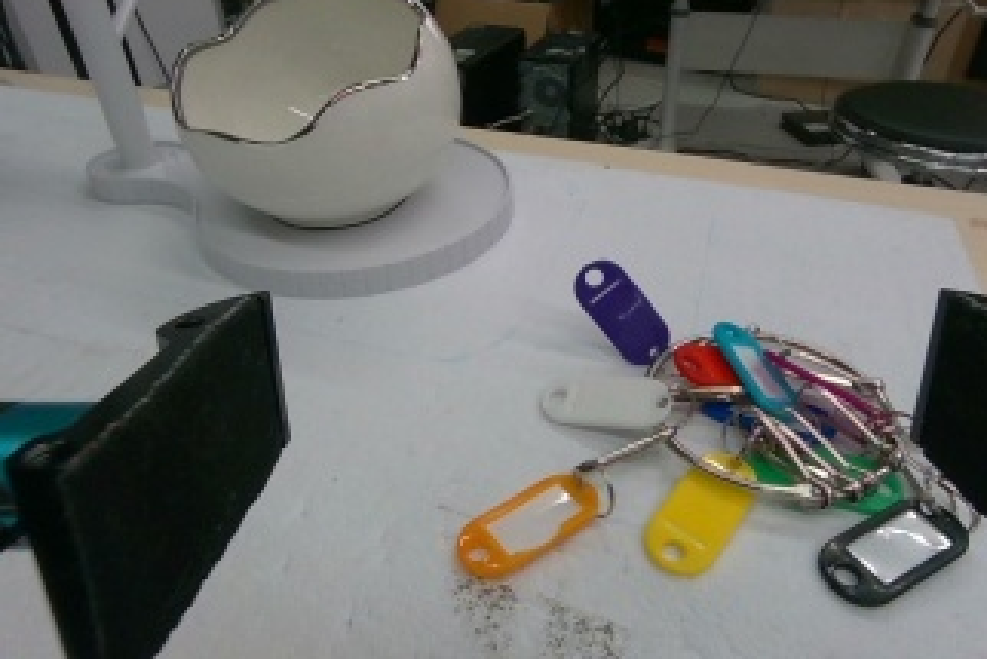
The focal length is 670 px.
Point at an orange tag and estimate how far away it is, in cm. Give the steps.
Position in the image: (528, 525)
Opposite edges: (465, 562), (592, 488)
Span in the image = sqrt((592 - 465)^2 + (562 - 488)^2) = 147 px
Actual span: about 4.5 cm
Distance from the camera = focal length * actual span / span in the image = 670 * 4.5 / 147 = 20.5 cm
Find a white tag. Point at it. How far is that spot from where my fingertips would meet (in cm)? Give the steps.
Where the fingertips would meet: pixel (580, 329), depth: about 11.2 cm
White tag: pixel (620, 403), depth: about 23.7 cm
Ahead = object depth - fingertip depth = 23.7 - 11.2 = 12.5 cm
Right of the fingertips: about 2.4 cm
Down from the fingertips: about 3.4 cm
Straight-line distance = sqrt(ahead^2 + right^2 + down^2) = sqrt(12.5^2 + 2.4^2 + 3.4^2) = 13.2 cm
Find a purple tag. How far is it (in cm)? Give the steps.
Position in the image: (611, 298)
Opposite edges: (602, 326), (640, 295)
Span in the image = sqrt((640 - 602)^2 + (326 - 295)^2) = 49 px
Actual span: about 1.9 cm
Distance from the camera = focal length * actual span / span in the image = 670 * 1.9 / 49 = 26.0 cm
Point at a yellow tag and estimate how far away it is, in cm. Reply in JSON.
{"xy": [691, 528], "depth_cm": 20.1}
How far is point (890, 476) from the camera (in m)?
0.211
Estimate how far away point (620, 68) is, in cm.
258.8
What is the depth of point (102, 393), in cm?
25.4
